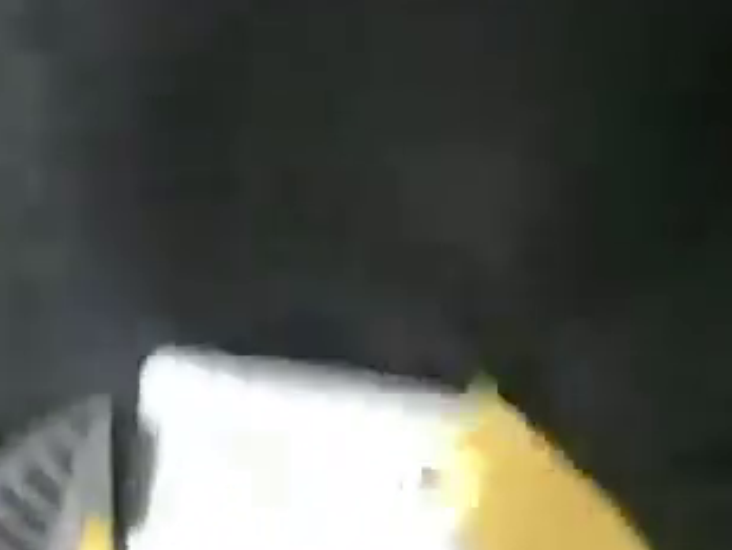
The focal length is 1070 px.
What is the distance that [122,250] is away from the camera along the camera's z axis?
0.107 metres

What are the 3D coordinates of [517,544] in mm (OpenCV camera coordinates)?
(14, 25, 105)

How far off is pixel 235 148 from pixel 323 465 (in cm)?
3.7

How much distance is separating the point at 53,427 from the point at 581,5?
69mm

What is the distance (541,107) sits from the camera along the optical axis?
0.336ft

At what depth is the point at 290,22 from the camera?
0.093 m

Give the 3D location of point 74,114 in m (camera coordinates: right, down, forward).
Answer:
(-0.026, -0.015, 0.096)

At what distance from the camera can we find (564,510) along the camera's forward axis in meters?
0.111

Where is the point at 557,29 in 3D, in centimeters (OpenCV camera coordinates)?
(1.6, -2.1, 9.7)

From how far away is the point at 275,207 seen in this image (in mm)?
106

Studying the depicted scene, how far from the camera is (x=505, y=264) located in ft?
0.374

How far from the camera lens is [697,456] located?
0.137m

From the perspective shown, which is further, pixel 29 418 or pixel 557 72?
pixel 29 418

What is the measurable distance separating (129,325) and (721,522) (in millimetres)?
81

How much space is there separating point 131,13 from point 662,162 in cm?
5.2

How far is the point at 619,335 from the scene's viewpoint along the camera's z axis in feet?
0.402

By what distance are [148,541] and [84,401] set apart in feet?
0.056

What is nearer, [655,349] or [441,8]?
[441,8]

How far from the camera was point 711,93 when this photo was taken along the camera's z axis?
0.340 ft
